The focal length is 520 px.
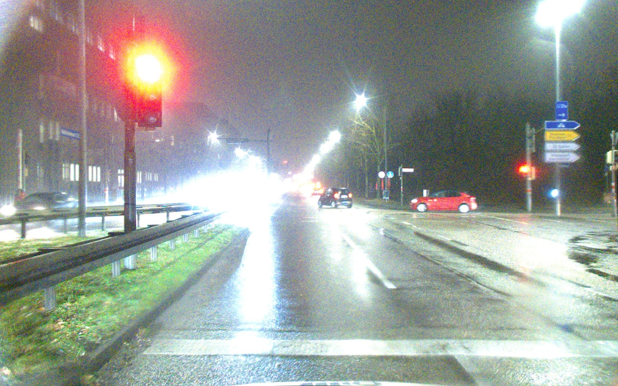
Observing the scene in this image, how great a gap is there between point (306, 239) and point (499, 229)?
8028mm

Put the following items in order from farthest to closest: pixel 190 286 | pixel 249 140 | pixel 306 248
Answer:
pixel 249 140 > pixel 306 248 > pixel 190 286

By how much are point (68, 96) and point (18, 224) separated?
4910 centimetres

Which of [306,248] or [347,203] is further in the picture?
[347,203]

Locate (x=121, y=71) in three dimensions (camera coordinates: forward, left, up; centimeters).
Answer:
(845, 313, 183)

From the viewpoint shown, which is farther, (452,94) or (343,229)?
(452,94)

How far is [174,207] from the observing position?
18.1 metres

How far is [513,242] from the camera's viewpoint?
1539 centimetres

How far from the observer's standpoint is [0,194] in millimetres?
41678

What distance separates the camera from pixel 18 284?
411 cm

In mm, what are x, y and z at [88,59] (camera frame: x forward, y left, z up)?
(13119, 5702, 3146)

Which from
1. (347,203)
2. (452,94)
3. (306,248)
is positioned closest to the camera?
(306,248)

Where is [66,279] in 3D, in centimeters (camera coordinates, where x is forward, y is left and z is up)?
(492, 235, -81)

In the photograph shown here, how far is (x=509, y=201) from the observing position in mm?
48447

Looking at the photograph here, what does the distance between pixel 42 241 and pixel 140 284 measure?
6.80m

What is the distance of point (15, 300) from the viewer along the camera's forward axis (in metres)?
4.02

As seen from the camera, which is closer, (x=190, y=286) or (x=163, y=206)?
(x=190, y=286)

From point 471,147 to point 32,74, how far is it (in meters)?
48.1

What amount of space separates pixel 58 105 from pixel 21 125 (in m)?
16.3

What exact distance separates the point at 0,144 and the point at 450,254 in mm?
41044

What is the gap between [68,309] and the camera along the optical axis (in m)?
5.51

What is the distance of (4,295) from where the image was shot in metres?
3.87

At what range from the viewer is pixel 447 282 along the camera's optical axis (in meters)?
8.79
